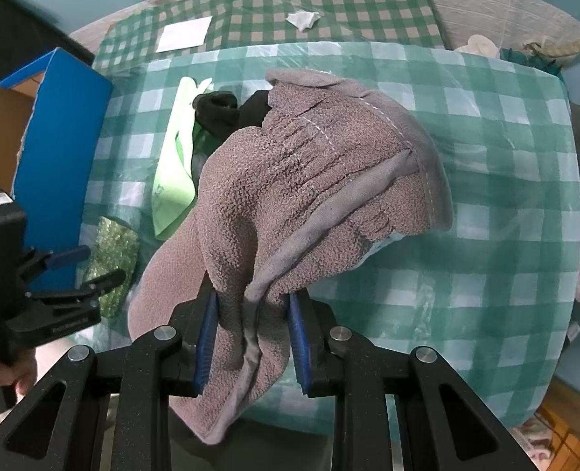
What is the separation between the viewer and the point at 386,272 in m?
0.23

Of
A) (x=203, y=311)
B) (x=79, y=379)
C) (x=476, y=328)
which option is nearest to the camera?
(x=79, y=379)

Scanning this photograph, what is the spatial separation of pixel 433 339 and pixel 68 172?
429 millimetres

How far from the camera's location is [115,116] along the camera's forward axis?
29.8cm

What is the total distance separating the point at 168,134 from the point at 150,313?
21.0 cm

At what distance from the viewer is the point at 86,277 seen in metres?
0.28

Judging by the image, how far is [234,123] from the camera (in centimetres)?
23.0

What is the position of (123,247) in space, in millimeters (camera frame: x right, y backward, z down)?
(-178, -274, 17)

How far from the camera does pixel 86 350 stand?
2.43 inches

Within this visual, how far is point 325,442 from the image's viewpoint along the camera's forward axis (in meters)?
0.23

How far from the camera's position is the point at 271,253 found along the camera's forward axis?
9.6 cm

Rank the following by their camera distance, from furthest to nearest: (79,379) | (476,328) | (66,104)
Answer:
(66,104) → (476,328) → (79,379)

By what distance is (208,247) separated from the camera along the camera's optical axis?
0.10 m

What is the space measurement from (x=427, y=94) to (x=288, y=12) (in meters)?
0.61

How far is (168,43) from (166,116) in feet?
2.18

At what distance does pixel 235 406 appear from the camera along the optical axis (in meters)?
0.12

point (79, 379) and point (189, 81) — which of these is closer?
point (79, 379)

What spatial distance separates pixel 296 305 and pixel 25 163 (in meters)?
0.31

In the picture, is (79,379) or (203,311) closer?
(79,379)

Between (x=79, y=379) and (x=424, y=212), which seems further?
(x=424, y=212)

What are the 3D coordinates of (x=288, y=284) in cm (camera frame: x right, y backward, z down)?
(0.0, -9.9, 1.7)

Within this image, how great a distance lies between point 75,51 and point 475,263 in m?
1.52

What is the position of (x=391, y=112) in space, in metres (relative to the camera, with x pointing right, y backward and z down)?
(0.033, -0.081, -0.038)
